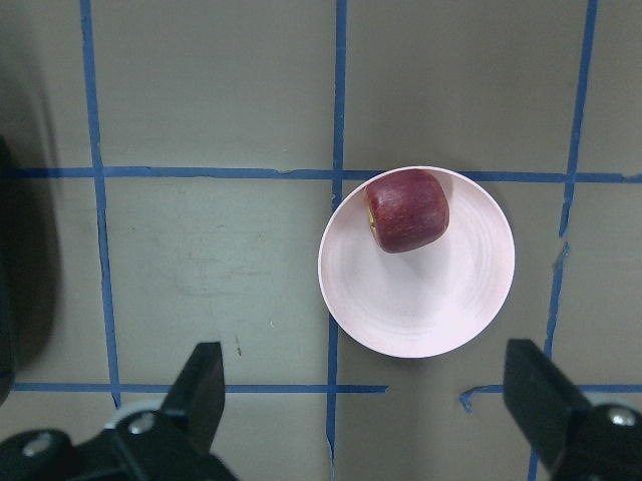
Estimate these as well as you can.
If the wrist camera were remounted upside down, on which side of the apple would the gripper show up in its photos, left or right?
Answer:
Right
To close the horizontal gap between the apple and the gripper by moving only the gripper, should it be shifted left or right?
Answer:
Right
